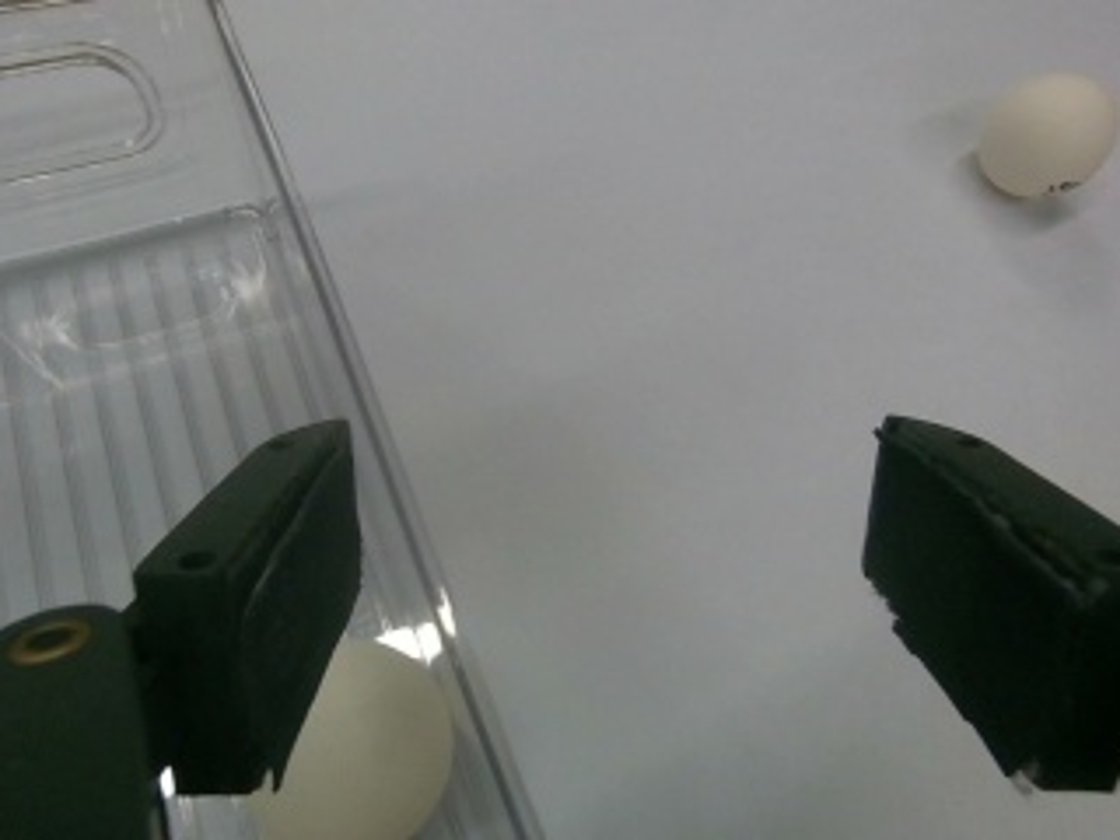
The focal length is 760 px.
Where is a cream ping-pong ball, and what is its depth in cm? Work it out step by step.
Location: (1051, 127)
Opposite edges: (1048, 75), (1048, 194)
Apparent span = 194 - 75 = 119 px
Actual span: about 3.8 cm
Depth = focal length * actual span / apparent span = 760 * 3.8 / 119 = 24.3 cm
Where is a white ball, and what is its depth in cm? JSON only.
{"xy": [372, 757], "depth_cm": 13.4}
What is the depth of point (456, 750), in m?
0.170
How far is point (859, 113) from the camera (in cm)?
28.2
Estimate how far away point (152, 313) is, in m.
0.214
